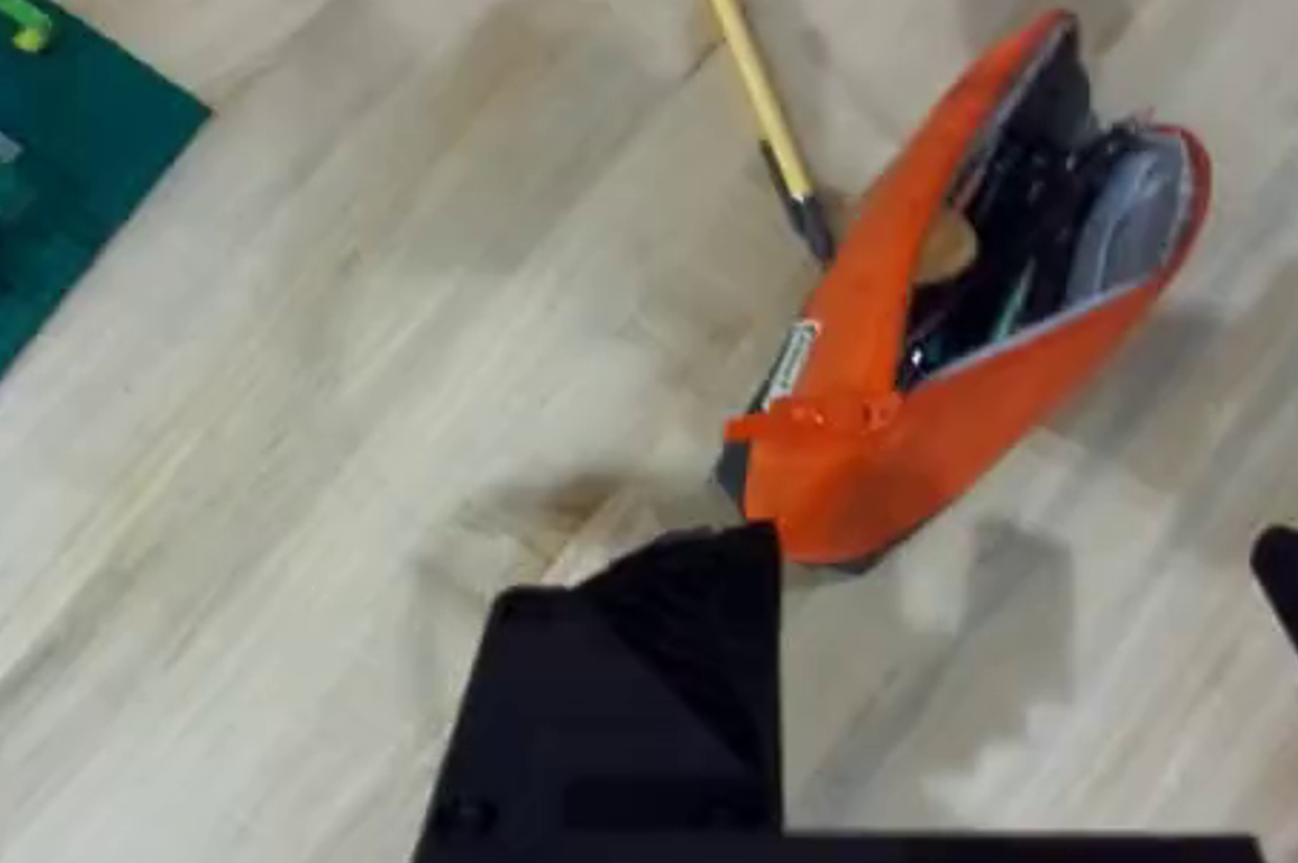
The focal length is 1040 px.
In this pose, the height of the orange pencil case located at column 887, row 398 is ten centimetres.
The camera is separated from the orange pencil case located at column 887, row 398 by thirty-five centimetres.
